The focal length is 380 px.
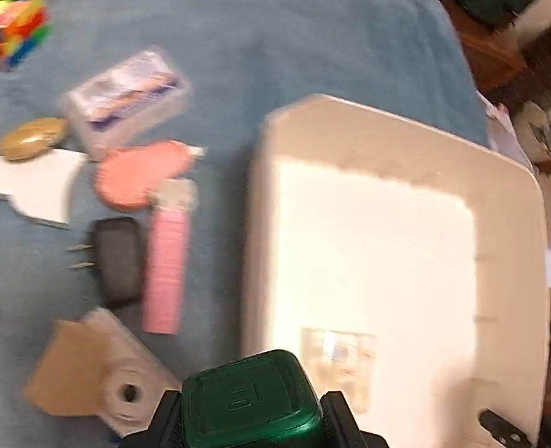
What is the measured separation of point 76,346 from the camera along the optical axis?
188 mm

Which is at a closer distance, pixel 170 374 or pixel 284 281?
pixel 170 374

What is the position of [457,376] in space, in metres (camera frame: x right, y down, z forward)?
(0.173, 0.132, 0.302)

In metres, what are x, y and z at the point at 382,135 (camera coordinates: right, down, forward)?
(0.077, -0.066, 0.262)

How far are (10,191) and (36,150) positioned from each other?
35 mm

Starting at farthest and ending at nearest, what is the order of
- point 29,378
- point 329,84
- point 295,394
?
1. point 329,84
2. point 29,378
3. point 295,394

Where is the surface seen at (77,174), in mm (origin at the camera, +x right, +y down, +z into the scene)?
(-145, -43, 254)

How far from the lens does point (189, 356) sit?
0.24 metres

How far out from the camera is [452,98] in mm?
387

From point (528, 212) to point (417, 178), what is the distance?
0.348ft

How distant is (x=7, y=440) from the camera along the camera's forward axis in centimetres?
18.7

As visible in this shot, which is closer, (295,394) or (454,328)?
(295,394)

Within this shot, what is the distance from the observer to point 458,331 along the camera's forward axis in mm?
312

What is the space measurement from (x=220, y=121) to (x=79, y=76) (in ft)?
0.42

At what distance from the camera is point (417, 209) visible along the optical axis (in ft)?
1.07

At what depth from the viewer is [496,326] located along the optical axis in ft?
0.97

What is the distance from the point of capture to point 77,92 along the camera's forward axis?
0.777 ft

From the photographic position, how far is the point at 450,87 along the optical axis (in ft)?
1.29

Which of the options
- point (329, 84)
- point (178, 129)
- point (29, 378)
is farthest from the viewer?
point (329, 84)

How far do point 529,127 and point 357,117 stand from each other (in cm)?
147.1

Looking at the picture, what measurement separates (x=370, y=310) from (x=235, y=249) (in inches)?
4.59

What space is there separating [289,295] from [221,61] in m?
0.21
